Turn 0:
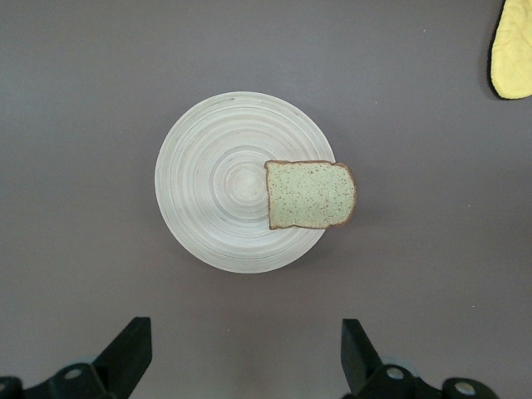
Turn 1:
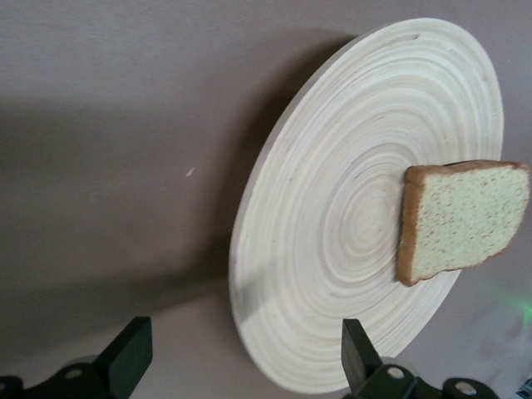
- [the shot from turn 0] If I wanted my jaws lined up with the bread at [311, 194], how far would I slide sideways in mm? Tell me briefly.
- Close to 77 millimetres to the right.
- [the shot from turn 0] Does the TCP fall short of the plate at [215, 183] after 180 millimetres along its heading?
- Yes
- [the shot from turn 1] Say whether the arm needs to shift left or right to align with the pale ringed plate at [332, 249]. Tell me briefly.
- I'm going with right.
